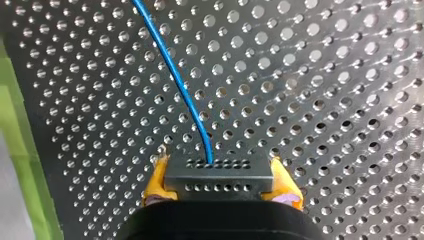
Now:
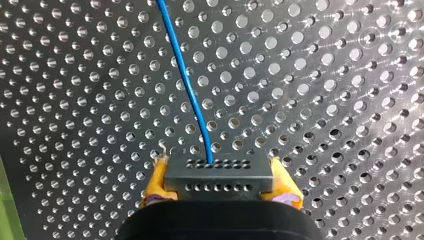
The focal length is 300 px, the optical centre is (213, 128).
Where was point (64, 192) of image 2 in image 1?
[80, 172]
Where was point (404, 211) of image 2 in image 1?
[410, 202]
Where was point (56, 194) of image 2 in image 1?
[72, 173]
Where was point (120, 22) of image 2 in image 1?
out of view
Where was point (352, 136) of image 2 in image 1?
[363, 128]
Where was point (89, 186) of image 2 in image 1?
[104, 167]
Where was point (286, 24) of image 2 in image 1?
out of view
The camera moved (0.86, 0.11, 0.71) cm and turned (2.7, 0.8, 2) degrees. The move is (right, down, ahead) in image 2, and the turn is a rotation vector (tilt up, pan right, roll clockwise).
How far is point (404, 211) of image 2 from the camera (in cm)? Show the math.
Same point in image 1: (410, 202)
Lens distortion: small
Corrected for the turn = (410, 202) rotated by (-2.7, -0.8, -2) degrees = (409, 210)
Shift in x = 409 - 404 = 5 px, too small to triangulate
Depth ≈ 25.1 cm
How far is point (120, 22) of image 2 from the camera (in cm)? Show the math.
Same point in image 1: out of view, so can't triangulate
Depth ≈ 25.9 cm
